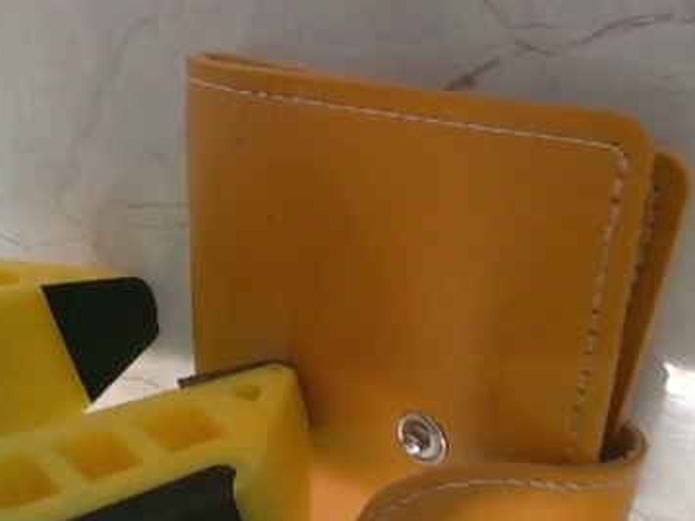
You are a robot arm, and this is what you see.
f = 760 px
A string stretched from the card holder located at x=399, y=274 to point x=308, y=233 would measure 1.7 cm.
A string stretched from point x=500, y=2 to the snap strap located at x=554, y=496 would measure 6.8 cm.
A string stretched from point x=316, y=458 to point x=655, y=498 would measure 5.6 cm.
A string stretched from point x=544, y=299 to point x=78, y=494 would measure 6.1 cm.
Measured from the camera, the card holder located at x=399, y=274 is 11.1 cm away.
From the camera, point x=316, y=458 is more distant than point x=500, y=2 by 2.5 cm.
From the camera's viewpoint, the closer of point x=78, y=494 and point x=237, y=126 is point x=78, y=494.
